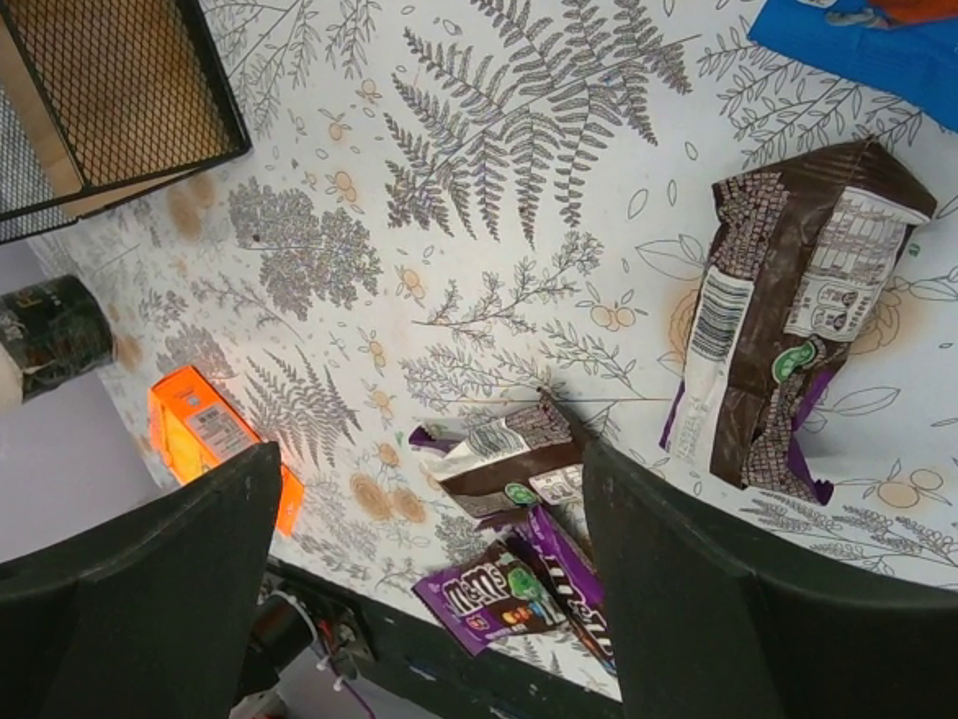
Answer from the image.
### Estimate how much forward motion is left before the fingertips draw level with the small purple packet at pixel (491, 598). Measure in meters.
about 0.06 meters

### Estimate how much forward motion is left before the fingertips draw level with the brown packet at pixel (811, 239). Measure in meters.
about 0.06 meters

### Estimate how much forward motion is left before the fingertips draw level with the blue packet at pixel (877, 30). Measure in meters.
about 0.08 meters

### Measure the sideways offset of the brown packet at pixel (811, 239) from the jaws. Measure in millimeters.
106 millimeters to the right

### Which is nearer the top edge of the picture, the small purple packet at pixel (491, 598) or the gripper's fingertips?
the gripper's fingertips

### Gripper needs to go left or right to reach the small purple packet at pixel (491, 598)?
right

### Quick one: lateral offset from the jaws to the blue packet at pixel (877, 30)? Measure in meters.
0.11 meters to the right

